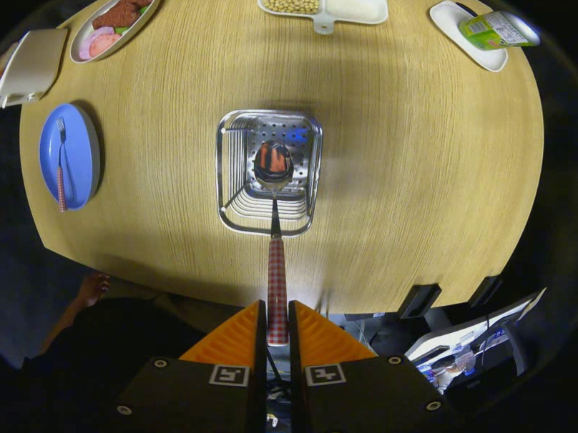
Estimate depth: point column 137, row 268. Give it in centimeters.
36.9 centimeters

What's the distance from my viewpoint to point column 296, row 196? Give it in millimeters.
275 millimeters

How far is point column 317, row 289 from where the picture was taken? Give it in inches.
13.9 inches

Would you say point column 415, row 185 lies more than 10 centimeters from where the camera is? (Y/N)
Y

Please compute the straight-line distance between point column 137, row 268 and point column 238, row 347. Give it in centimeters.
38.8 centimeters

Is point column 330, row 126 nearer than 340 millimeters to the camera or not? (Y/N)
Y

